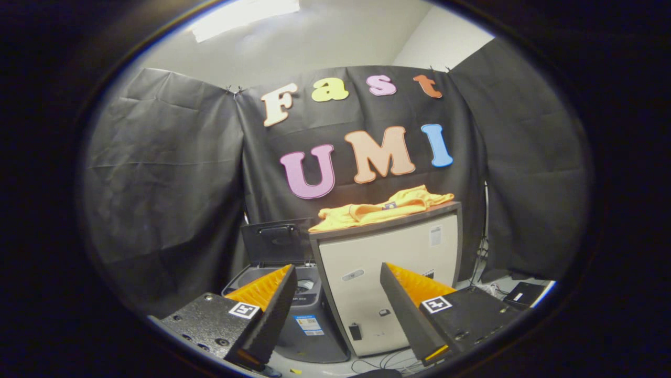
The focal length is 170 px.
What's the straight distance from the pale cabinet seen at (x=370, y=294) over to point (x=227, y=113)? Around 127.1cm.
Check whether the distance from the camera to the pale cabinet seen at (x=370, y=294) exceeds 73cm. No
What's the z-distance of point (x=210, y=141) from the camera? Looks like 66.8cm.
